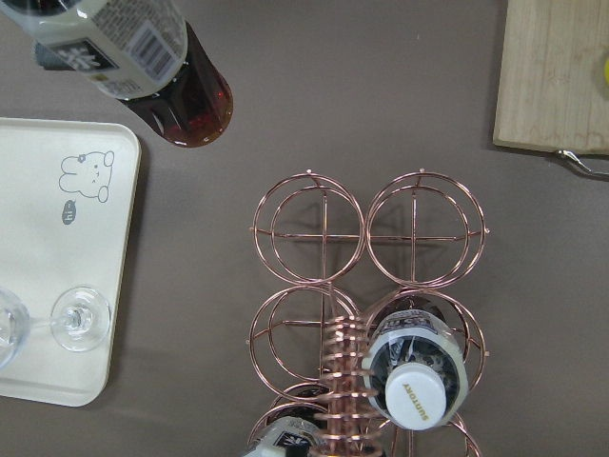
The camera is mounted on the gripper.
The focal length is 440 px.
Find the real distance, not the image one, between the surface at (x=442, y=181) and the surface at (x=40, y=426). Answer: approx. 0.498 meters
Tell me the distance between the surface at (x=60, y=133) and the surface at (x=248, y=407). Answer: approx. 0.376 meters
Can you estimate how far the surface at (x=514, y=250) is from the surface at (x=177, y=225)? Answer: approx. 0.351 meters
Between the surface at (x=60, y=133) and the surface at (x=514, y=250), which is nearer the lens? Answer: the surface at (x=514, y=250)
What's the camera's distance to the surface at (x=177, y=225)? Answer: approx. 0.484 meters
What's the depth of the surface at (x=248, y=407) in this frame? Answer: approx. 0.449 meters
